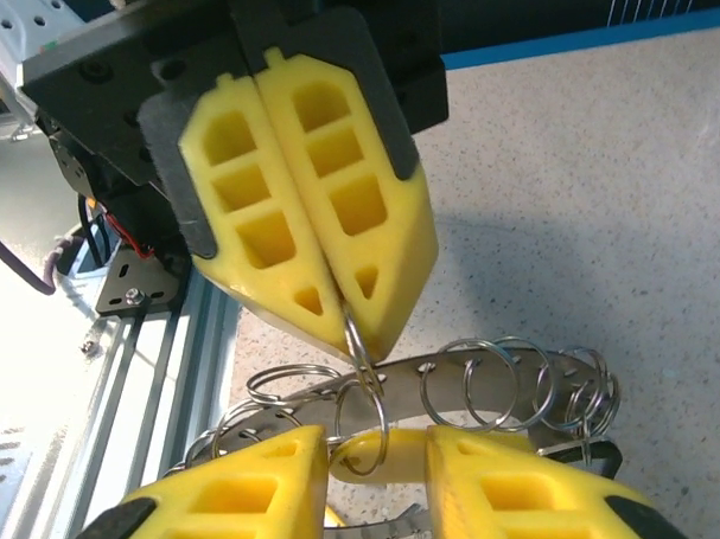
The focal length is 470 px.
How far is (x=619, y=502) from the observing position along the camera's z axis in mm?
60

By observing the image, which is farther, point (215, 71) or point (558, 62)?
point (558, 62)

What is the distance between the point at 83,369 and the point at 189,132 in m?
0.315

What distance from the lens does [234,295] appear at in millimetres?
99

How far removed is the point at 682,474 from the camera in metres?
0.239

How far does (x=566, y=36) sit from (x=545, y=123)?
253 mm

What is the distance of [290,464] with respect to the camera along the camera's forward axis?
0.073m

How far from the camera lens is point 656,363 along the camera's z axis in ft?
0.933

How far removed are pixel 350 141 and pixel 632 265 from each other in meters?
0.319

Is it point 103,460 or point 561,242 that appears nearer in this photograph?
point 103,460

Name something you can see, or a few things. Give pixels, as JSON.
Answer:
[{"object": "keyring", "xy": [381, 417]}]

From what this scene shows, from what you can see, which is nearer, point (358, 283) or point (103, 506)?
point (358, 283)

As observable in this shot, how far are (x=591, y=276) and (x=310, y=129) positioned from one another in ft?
0.987

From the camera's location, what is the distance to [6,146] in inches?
24.47

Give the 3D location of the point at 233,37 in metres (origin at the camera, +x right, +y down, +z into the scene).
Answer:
(-0.029, -0.053, 0.107)

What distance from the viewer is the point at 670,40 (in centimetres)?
57.6

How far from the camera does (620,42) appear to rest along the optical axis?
615 millimetres

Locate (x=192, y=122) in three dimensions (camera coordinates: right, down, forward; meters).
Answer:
(-0.035, -0.031, 0.099)
